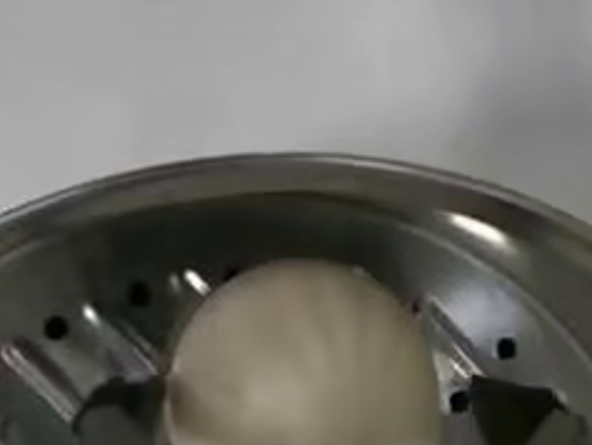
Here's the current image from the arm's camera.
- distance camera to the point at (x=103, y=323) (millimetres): 244
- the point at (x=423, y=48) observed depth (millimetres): 411
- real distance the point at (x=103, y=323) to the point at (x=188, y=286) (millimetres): 27
